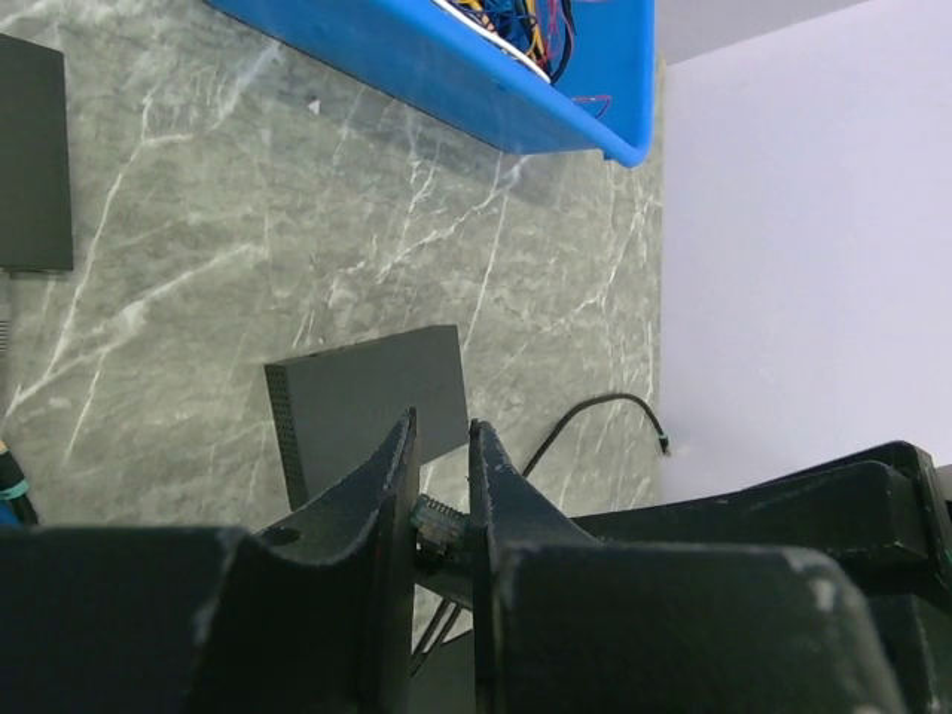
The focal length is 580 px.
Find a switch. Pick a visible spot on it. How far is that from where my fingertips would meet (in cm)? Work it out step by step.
Where the fingertips would meet: at (450, 430), depth ≈ 14.9 cm
Switch: at (33, 149), depth ≈ 25.4 cm
Ahead = object depth - fingertip depth = 25.4 - 14.9 = 10.5 cm
Right of the fingertips ≈ -18.9 cm
Down from the fingertips ≈ -11.1 cm
Straight-line distance = √(ahead² + right² + down²) = √(10.5² + (-18.9)² + (-11.1)²) = 24.3 cm
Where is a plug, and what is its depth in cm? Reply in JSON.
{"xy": [439, 521], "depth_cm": 13.8}
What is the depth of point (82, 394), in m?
0.29
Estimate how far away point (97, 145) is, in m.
0.29
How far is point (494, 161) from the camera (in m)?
0.55
